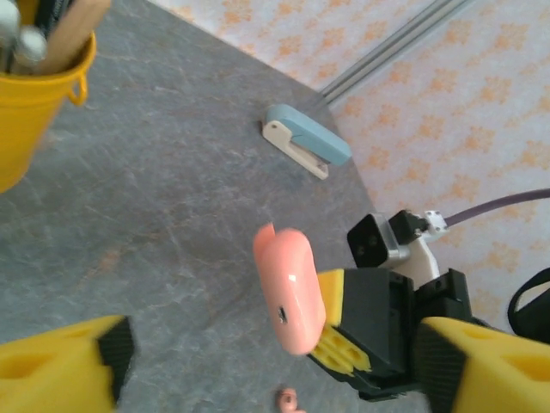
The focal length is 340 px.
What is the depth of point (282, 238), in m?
0.167
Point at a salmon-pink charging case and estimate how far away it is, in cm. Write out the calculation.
Pixel: (284, 254)
Edges: (278, 232), (307, 352)
Size in pixels = √((307 − 278)² + (352 − 232)²) = 123 px
True size ≈ 6.0 cm
Depth = focal length × true size ÷ size in pixels = 340 × 6.0 ÷ 123 = 16.6 cm
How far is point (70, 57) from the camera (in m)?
0.175
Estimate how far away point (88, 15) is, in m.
0.165
